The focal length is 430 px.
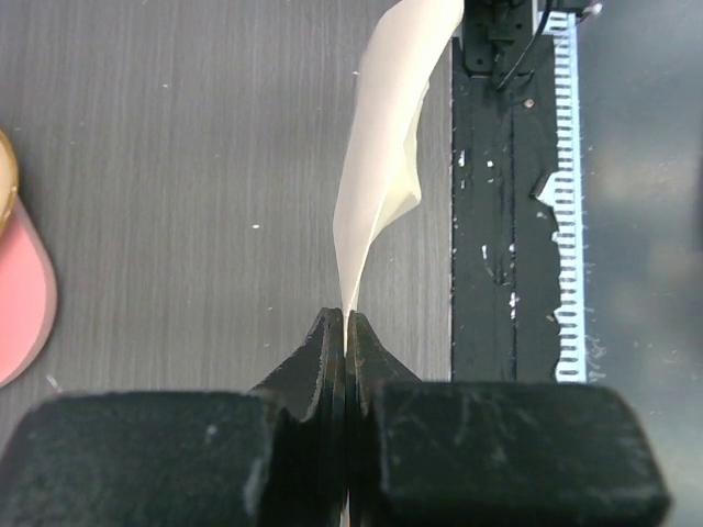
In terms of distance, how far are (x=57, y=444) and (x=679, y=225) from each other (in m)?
0.522

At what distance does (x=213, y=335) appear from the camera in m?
0.407

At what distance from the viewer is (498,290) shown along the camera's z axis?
41.4cm

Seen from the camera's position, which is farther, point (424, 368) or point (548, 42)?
point (548, 42)

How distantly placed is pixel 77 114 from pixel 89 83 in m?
0.034

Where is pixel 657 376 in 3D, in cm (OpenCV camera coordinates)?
(28.9, 10.5, 40.5)

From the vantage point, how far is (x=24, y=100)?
42.9 cm

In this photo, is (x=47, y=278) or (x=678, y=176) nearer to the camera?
(x=47, y=278)

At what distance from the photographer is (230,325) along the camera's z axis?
0.408 metres

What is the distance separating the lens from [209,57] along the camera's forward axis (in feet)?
1.428

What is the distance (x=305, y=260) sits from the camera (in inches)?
16.35

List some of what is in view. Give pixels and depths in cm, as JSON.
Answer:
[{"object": "white toothed rail", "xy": [568, 220], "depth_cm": 42.0}]

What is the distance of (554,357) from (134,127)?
0.466 meters

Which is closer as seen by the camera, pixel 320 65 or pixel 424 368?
pixel 424 368

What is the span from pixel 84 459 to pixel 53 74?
21.01 inches

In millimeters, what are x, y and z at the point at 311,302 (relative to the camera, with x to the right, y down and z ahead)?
(-39, 35, 411)

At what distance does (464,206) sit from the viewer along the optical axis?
422 millimetres

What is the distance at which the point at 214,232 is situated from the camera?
0.417 metres
